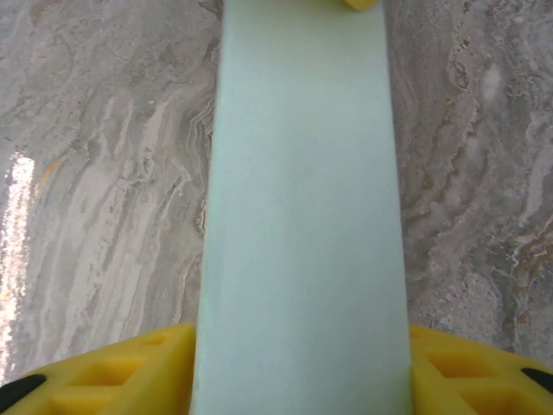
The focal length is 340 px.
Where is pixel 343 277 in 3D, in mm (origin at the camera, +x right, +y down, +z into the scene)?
(13, 14, 68)

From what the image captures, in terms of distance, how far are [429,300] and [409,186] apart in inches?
2.53

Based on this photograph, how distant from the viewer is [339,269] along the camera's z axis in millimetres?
68

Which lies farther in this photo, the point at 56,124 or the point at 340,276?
the point at 56,124

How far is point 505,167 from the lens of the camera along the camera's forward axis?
21.4 cm

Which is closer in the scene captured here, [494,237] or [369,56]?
[369,56]

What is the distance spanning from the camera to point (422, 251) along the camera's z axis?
186 millimetres

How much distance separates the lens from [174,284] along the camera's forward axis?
0.512ft

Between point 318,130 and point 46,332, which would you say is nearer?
point 318,130

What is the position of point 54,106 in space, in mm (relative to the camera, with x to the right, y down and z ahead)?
(-112, -50, 167)

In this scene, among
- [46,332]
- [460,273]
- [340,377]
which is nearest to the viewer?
[340,377]

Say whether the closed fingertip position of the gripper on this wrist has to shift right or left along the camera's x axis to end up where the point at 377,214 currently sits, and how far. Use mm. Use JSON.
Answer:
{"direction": "right", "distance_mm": 20}

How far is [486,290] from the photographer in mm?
188

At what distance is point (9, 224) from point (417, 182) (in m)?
0.209

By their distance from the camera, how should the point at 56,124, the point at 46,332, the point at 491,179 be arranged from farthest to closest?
the point at 491,179
the point at 56,124
the point at 46,332

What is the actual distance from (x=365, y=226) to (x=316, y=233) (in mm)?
11

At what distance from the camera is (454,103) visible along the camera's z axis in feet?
0.722

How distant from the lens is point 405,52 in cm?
22.3

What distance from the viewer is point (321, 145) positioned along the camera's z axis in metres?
0.074

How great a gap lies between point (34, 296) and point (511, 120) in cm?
29.2

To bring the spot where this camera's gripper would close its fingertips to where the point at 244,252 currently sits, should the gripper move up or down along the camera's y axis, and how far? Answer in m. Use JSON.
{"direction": "up", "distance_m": 0.027}

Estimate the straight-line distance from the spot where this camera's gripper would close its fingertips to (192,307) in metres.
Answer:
0.074

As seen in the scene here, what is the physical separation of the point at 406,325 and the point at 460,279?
14.2 cm

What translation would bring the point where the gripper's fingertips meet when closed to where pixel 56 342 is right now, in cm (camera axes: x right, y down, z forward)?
(-9.4, 2.1, 4.7)

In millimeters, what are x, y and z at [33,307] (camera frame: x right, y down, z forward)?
(-104, 42, 142)

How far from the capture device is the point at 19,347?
0.451 feet

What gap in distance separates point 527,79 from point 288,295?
10.71 inches
